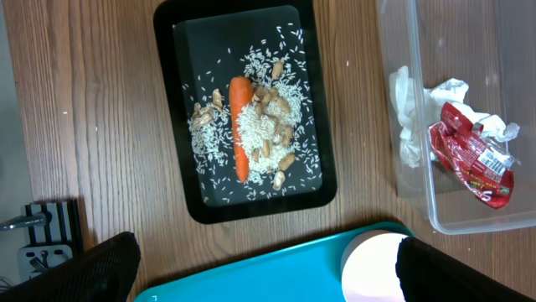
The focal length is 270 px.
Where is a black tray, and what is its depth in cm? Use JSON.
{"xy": [202, 43], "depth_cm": 35.2}
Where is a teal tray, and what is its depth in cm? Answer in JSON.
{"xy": [293, 273], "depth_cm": 38.5}
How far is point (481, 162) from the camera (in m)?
0.308
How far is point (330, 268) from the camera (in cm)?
38.6
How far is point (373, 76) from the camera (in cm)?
36.7
